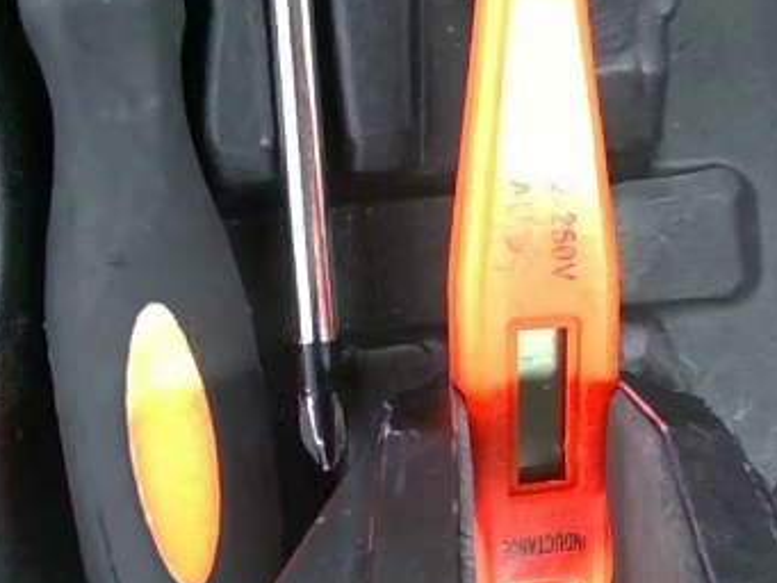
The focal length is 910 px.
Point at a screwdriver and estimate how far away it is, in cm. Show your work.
Location: (151, 401)
Edge pixels: (45, 263), (225, 235)
Size in the image = √((225 − 45)² + (263 − 235)²) = 182 px
Physical size ≈ 1.9 cm
Depth = focal length × physical size ÷ size in the image = 910 × 1.9 ÷ 182 = 9.5 cm
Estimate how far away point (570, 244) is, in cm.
8.7
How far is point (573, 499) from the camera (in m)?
0.092
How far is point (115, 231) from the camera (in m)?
0.095
